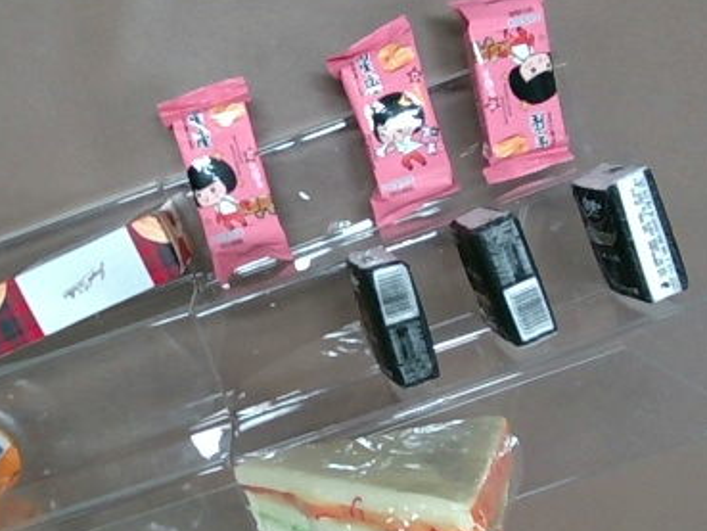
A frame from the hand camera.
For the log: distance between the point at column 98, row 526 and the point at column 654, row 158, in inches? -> 18.1 inches.
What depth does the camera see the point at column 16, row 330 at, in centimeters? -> 41.9 centimeters.
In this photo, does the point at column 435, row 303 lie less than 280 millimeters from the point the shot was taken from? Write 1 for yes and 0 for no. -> 0
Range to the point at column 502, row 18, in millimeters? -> 475 millimeters.
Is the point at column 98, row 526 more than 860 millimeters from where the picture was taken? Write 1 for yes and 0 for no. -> 0
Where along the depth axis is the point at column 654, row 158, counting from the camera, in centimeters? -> 56.9 centimeters.
